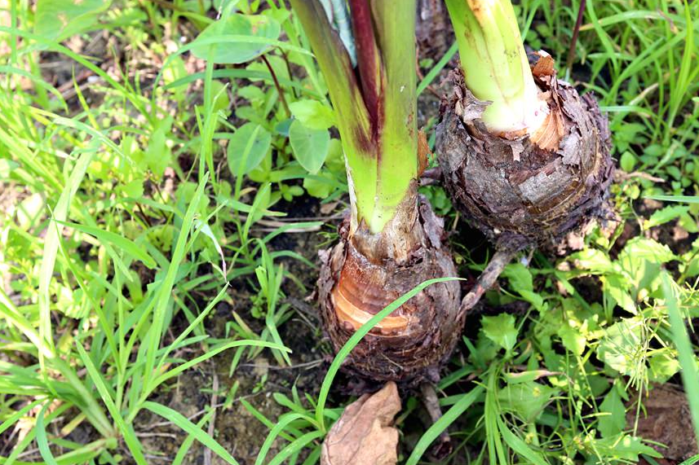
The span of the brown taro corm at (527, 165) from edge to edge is 101 mm.
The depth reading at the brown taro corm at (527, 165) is 486 mm.
